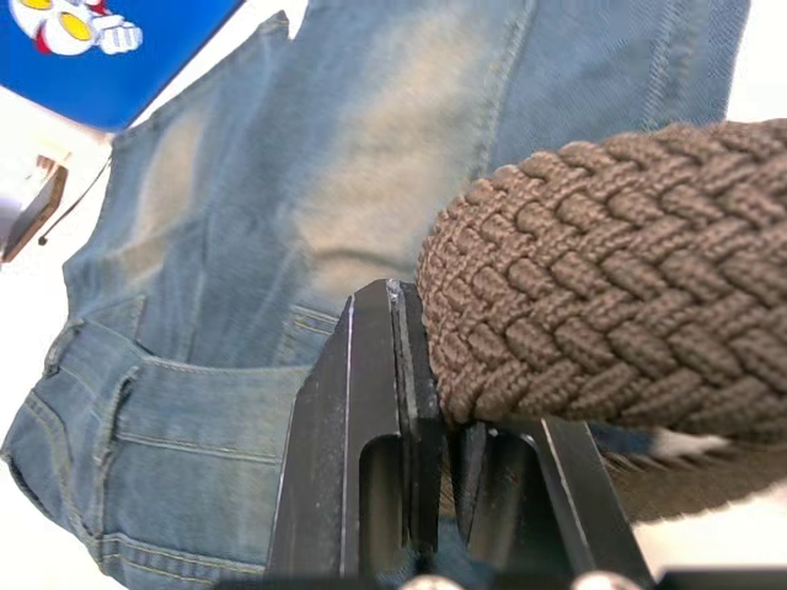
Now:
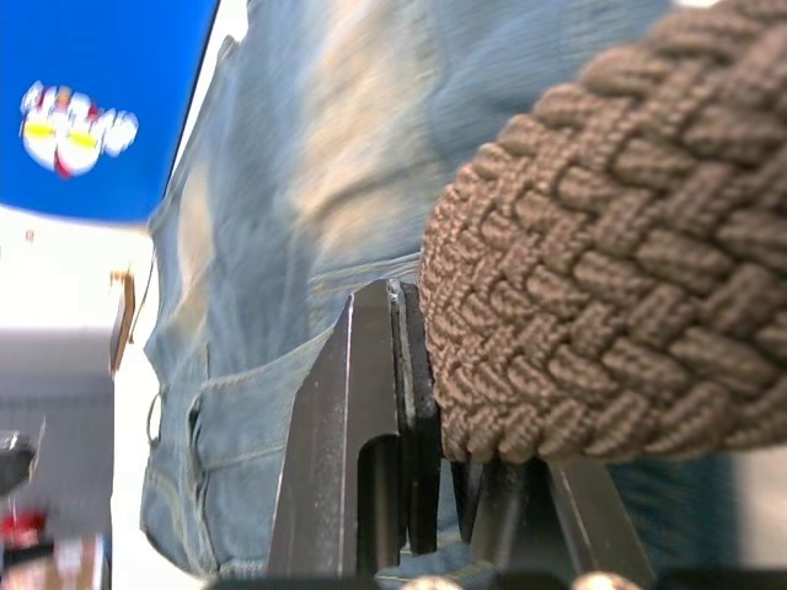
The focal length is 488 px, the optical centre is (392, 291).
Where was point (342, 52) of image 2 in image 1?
[397, 117]
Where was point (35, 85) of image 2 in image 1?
out of view
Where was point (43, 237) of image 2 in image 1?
out of view
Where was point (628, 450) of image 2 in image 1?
on the gripper
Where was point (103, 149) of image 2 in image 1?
[96, 46]
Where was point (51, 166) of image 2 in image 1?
[31, 34]
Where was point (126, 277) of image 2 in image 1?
[58, 168]
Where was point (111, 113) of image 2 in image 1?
[117, 19]
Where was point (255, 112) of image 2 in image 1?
[283, 108]
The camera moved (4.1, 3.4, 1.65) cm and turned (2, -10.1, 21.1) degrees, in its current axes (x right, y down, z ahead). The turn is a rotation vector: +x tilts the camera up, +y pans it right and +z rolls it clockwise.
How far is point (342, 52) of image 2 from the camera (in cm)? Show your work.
In image 1: (397, 117)
Lens distortion: small
Corrected for the turn = (397, 117) rotated by (-2, 10.1, -21.1) degrees = (421, 129)
Parallax in x = 421 - 342 = 79 px
Pixels from centre = 421 - 392 = 29 px
Depth = (focal length * move right - pixels from centre * move ahead) / parallax = (488 * 4.1 - 29 * 1.65) / 79 = (2000.8 - 47.85) / 79 = 1952.95 / 79 = 24.7 cm
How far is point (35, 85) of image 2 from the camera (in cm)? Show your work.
In image 1: out of view, so can't triangulate
Depth by eye: about 47.2 cm
